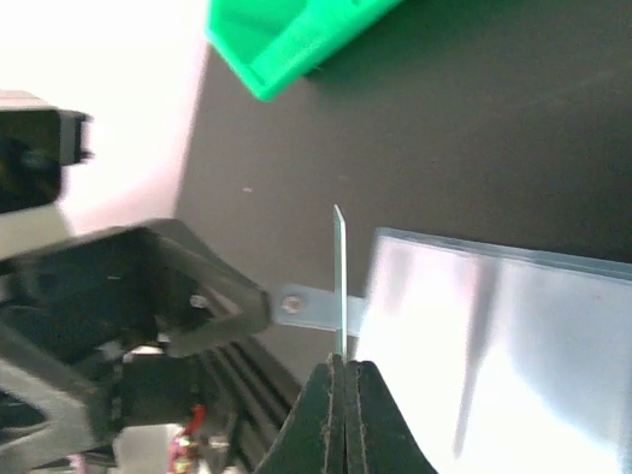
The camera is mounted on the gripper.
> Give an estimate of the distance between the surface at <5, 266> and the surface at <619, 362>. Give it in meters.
0.223
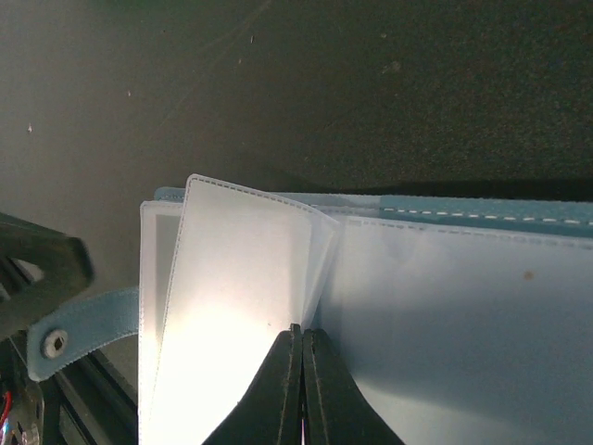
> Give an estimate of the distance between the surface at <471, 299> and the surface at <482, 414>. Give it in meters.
0.022
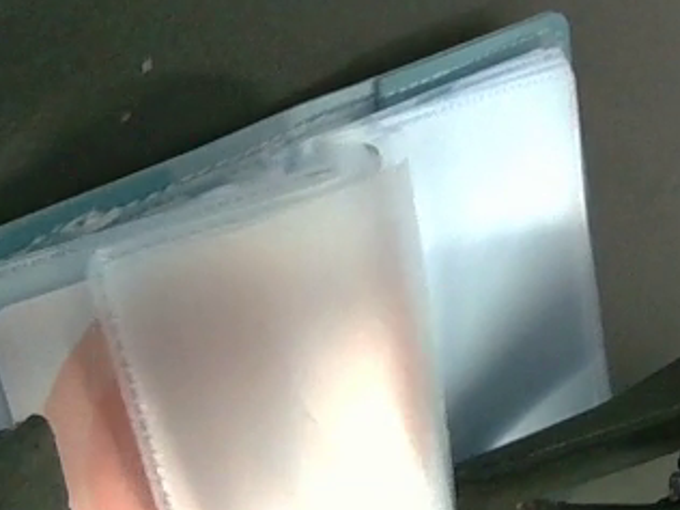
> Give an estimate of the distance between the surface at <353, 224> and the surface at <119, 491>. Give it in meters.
0.043
